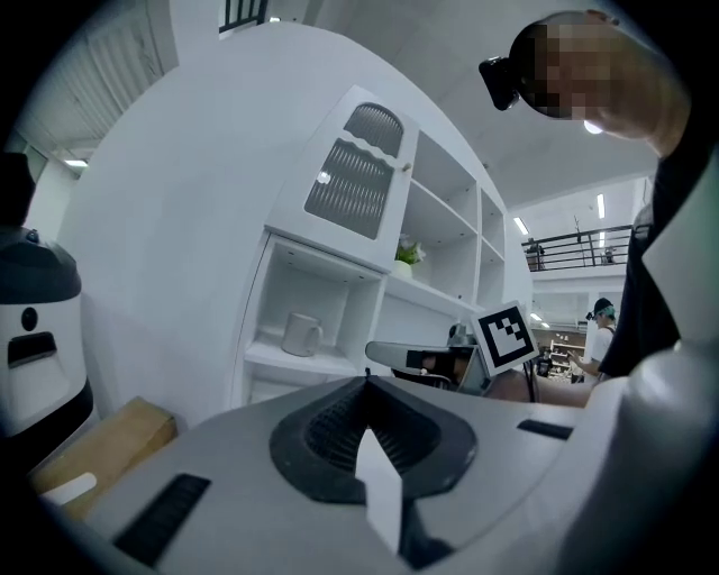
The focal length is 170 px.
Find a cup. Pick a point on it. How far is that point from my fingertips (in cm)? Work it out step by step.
Where the fingertips would meet: pixel (372, 366), depth ≈ 11.0 cm
Cup: pixel (303, 332), depth ≈ 37.1 cm
Forward = object depth - fingertip depth = 37.1 - 11.0 = 26.1 cm
Right of the fingertips ≈ -14.0 cm
Down from the fingertips ≈ 4.8 cm
Straight-line distance = sqrt(forward^2 + right^2 + down^2) = sqrt(26.1^2 + (-14.0)^2 + 4.8^2) = 30.0 cm
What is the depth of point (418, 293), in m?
0.54
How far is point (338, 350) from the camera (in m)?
0.53
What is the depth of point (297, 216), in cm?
31.8
